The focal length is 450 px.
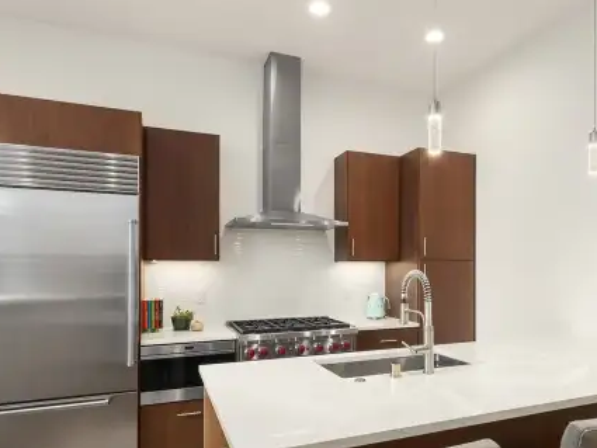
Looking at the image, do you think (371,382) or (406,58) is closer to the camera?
(371,382)

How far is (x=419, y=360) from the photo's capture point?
7.62 ft

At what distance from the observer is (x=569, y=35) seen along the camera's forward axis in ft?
10.2

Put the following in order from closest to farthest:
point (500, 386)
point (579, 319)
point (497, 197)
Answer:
point (500, 386) → point (579, 319) → point (497, 197)

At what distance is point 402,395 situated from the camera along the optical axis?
1580mm

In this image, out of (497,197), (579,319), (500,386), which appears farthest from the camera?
(497,197)

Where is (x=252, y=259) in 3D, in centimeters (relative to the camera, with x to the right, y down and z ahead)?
(-39, 31, 404)

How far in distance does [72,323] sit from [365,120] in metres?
3.00

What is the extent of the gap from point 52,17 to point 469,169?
347 cm

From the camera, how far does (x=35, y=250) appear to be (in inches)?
118

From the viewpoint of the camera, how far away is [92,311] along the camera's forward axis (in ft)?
10.1

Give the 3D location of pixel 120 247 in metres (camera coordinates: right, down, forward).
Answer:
(-1.15, 0.16, 3.16)

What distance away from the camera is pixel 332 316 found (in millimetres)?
4213

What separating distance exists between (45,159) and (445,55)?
309 cm

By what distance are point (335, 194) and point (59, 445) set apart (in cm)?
280

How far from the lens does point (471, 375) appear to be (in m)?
1.84

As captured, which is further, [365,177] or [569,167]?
[365,177]

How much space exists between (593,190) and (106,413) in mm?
3536

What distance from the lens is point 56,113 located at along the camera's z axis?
3.13m

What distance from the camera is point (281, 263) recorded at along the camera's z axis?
13.5 ft

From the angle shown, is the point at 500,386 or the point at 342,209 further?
the point at 342,209

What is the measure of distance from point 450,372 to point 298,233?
7.98 feet

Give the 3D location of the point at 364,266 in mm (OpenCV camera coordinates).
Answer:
(651, 411, 4343)
